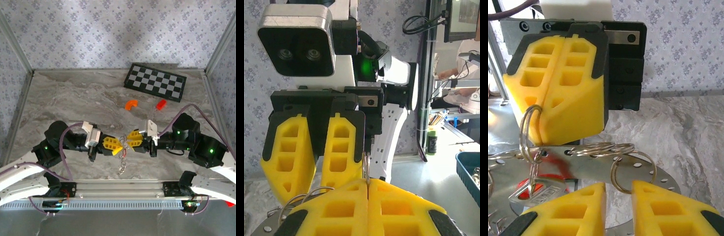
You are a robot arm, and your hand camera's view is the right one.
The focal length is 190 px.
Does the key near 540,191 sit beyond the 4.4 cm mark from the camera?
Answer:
yep
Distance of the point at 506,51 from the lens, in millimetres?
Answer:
688 mm from the camera.
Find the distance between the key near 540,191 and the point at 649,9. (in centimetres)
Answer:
approx 67.2 cm
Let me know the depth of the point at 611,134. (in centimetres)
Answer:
61.7 cm, roughly.
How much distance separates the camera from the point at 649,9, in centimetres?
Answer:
Roughly 62.0 cm from the viewpoint.
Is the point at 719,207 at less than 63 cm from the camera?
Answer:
yep
